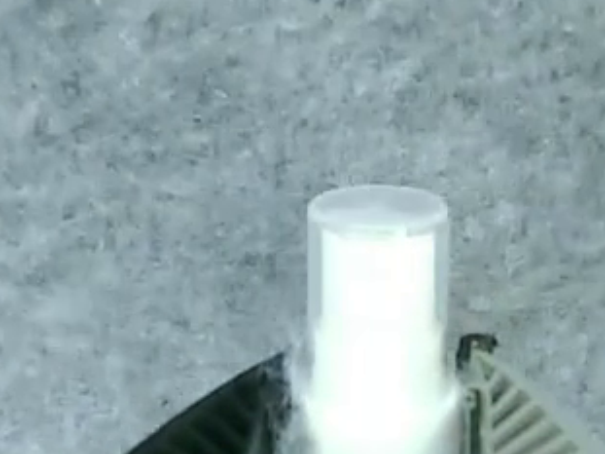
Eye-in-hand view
closer to camera (the surface at (526, 390) vs the surface at (592, 203))	the surface at (526, 390)
camera depth of the surface at (559, 234)	5 inches
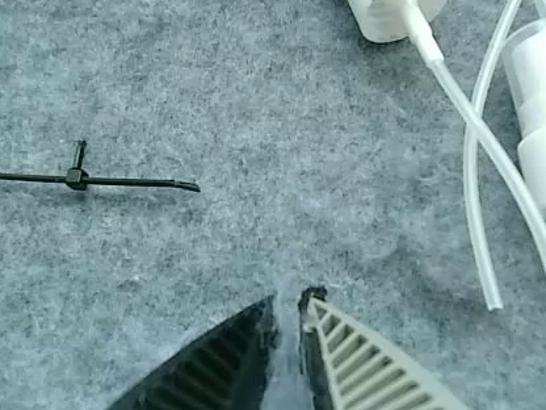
closer to camera (the surface at (446, 271) vs the surface at (231, 112))	the surface at (446, 271)
camera depth of the surface at (46, 237)	6 inches
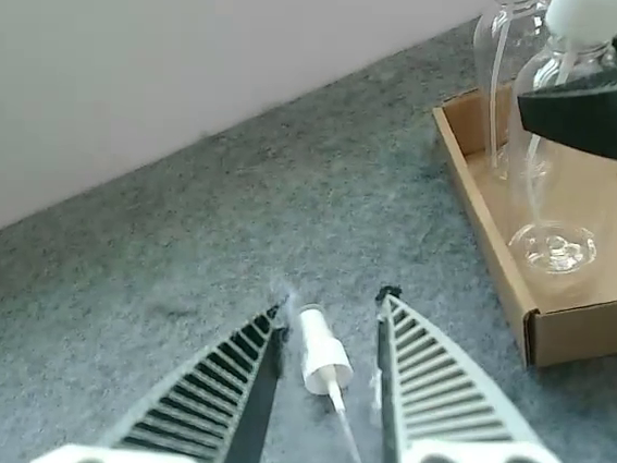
closer to camera (the surface at (298, 366) vs the surface at (373, 181))	the surface at (298, 366)
camera depth of the surface at (519, 234)	10 inches
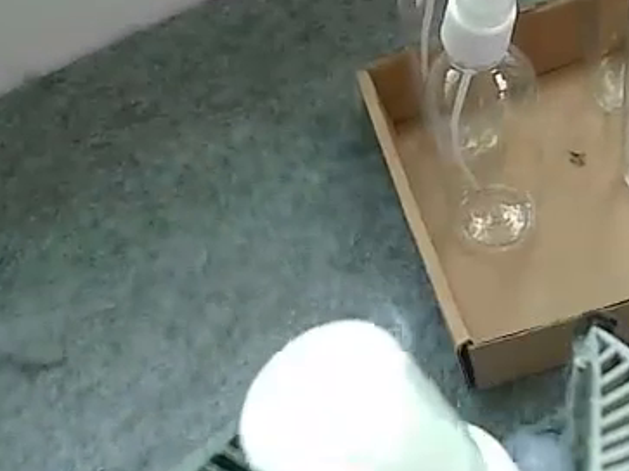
closer to camera (the surface at (595, 440) vs the surface at (558, 326))	the surface at (595, 440)
camera depth of the surface at (584, 317)	10 inches
